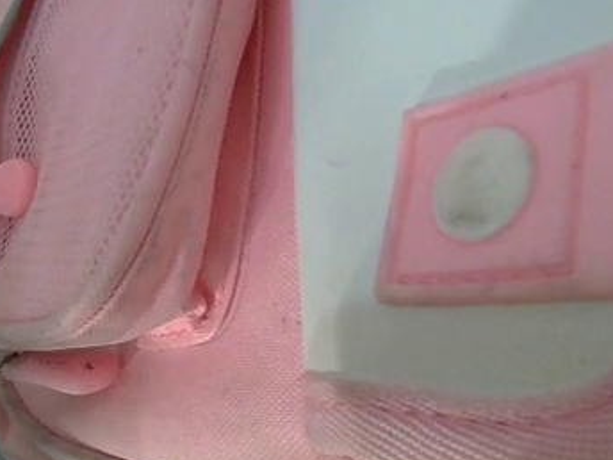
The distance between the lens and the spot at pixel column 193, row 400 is 13.8 centimetres.
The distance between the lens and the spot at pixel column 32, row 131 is 17.1 centimetres.
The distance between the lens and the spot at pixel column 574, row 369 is 6.9 centimetres.
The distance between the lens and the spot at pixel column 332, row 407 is 9.6 centimetres.
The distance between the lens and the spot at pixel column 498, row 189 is 7.8 centimetres.
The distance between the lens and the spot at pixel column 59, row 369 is 16.1 centimetres.
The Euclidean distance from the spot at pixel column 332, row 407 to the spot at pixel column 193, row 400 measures 5.1 centimetres.
